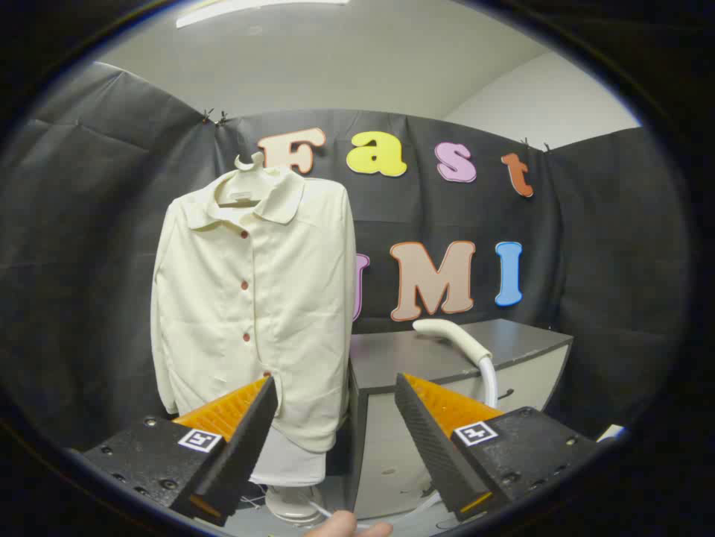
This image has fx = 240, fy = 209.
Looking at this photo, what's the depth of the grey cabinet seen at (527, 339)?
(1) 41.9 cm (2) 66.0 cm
(1)
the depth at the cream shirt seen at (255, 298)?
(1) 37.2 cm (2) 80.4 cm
(1)
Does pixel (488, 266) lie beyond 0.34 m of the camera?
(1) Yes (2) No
(1)
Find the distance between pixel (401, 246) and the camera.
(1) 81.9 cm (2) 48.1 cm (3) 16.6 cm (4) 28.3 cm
(1)
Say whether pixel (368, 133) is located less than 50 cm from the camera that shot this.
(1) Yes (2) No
(2)
